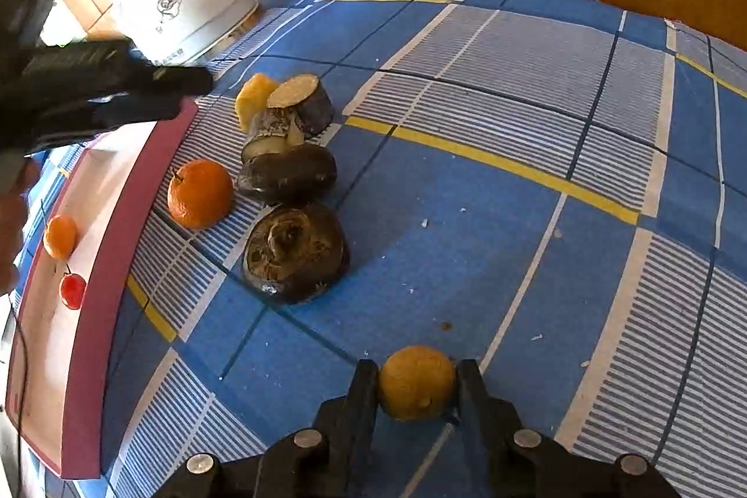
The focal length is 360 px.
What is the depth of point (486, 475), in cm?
7.0
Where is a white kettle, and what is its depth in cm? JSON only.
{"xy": [184, 18], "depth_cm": 24.2}
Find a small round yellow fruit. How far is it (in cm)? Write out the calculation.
Position in the image: (416, 383)
Endpoints: (417, 345), (417, 421)
Span in the image = 421 - 345 = 76 px
Actual span ≈ 2.5 cm
Distance = focal length × actual span / span in the image = 360 × 2.5 / 76 = 11.8 cm
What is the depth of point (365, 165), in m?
0.177
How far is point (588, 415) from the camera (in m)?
0.112
